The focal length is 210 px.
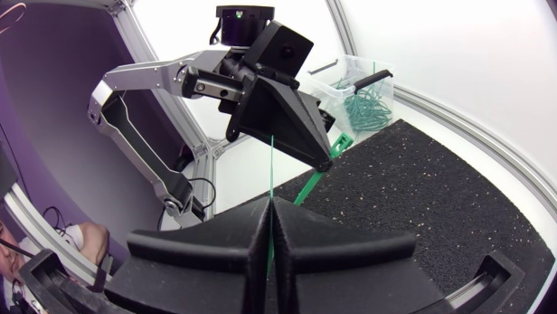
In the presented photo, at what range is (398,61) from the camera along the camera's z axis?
21.21 inches

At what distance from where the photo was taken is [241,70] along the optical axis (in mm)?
198

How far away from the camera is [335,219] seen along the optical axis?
14.88 inches

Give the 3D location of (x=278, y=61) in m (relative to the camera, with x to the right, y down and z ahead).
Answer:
(0.001, -0.091, 0.180)

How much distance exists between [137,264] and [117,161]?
172.7 centimetres

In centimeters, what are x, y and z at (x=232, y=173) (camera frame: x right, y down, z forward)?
(-15.2, 5.5, 67.3)

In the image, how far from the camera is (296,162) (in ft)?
1.91

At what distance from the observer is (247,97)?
5.98 inches

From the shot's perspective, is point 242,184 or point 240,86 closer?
point 240,86

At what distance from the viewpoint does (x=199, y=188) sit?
611 millimetres

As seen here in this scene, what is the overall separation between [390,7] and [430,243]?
0.60 meters

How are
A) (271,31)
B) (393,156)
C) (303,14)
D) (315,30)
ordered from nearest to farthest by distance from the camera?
(271,31), (393,156), (303,14), (315,30)

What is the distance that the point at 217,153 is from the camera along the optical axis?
2.630 feet

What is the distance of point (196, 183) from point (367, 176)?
0.52 metres

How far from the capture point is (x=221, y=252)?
38 mm

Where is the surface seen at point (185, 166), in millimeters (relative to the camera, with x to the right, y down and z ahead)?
(-407, 43, 842)

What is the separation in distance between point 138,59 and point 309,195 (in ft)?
2.36

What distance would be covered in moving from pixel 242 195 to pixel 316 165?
1.508ft

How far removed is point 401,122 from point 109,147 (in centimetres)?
181.2

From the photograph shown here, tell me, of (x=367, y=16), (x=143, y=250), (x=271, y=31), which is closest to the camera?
(x=143, y=250)

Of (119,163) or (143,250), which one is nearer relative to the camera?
(143,250)

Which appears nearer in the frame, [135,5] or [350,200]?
[350,200]

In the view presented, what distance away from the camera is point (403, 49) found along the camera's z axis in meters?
0.48
